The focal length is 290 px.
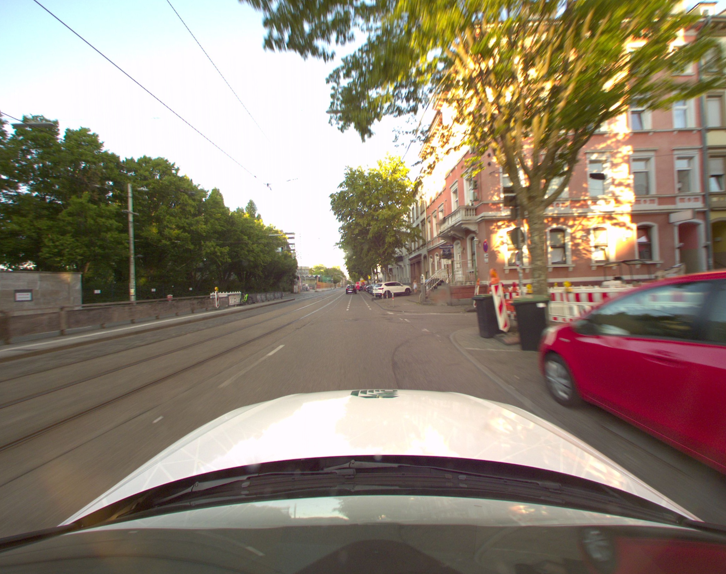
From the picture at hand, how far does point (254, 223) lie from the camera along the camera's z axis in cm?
4253

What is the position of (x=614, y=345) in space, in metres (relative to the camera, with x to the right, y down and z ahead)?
(2.20, 0.50, 2.45)

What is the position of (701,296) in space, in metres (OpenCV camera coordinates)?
(2.34, 0.06, 1.91)

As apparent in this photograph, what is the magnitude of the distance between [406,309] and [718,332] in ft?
43.5

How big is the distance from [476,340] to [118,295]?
30613mm

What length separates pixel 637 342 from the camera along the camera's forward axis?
2.25 m

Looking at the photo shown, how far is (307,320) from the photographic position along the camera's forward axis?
12.7 meters

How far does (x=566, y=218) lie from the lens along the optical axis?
52.6ft

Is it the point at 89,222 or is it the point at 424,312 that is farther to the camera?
the point at 89,222

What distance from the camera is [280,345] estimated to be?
293 inches

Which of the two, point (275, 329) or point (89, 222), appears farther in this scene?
point (89, 222)

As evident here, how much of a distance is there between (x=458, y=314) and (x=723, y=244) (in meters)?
18.1

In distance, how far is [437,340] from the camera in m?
7.38

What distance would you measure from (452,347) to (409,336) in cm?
165

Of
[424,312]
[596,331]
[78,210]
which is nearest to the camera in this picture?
[596,331]

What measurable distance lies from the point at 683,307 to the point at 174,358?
794cm

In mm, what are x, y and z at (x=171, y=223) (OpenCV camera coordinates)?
(-17994, -5880, 27220)

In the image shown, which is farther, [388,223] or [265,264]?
[265,264]

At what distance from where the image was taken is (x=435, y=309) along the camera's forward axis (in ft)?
49.6

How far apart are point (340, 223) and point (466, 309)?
18.4 metres

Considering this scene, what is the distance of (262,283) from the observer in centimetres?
5150

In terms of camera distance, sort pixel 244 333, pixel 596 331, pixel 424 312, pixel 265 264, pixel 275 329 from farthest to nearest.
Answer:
pixel 265 264, pixel 424 312, pixel 275 329, pixel 244 333, pixel 596 331

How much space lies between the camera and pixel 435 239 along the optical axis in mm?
28499
